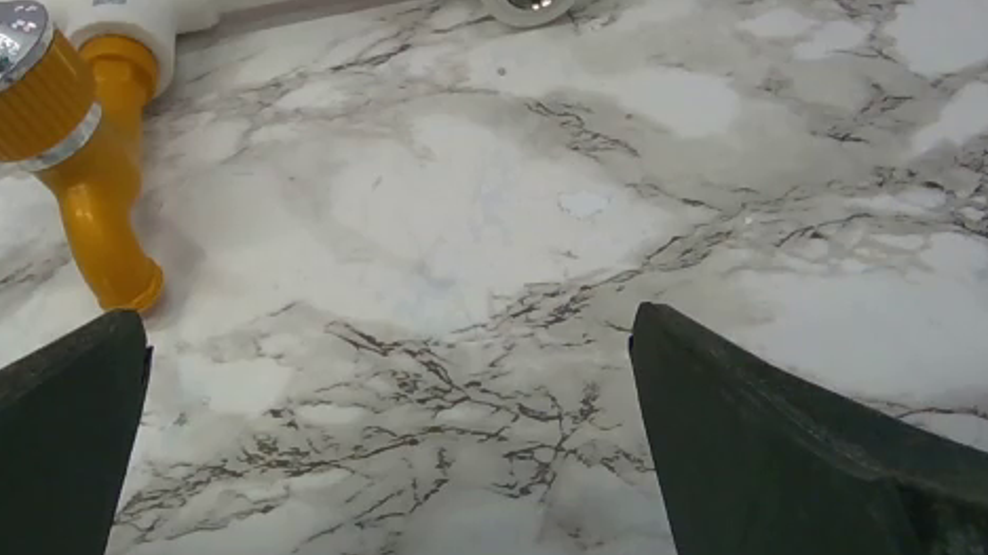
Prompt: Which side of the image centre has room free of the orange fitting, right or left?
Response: Right

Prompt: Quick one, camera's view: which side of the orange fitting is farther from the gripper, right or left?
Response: Left

